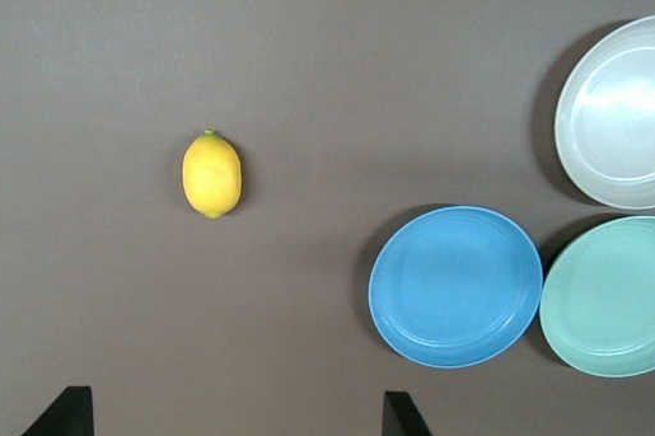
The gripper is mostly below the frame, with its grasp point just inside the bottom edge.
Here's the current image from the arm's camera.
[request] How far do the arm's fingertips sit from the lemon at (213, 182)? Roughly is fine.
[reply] 362 mm
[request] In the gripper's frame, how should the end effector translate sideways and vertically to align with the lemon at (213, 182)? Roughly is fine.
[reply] left by 48 mm; up by 80 mm
